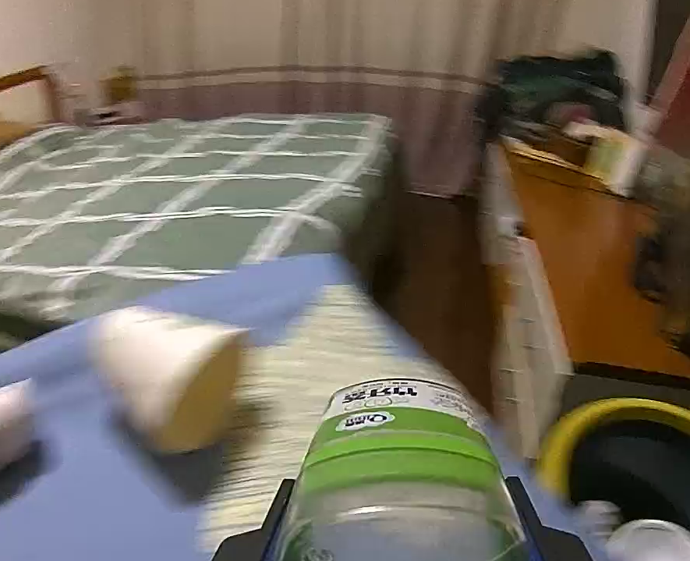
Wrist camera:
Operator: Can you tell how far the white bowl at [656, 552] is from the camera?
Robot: 34.1 cm
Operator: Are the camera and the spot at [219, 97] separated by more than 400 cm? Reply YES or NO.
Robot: NO
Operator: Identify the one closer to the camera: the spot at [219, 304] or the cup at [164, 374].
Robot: the cup at [164, 374]
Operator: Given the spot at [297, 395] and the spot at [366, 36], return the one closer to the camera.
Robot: the spot at [297, 395]
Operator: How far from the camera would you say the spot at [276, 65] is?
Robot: 277.9 cm
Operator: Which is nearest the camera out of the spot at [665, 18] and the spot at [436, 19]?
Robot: the spot at [665, 18]
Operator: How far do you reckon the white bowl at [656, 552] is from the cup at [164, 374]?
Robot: 46.8 cm
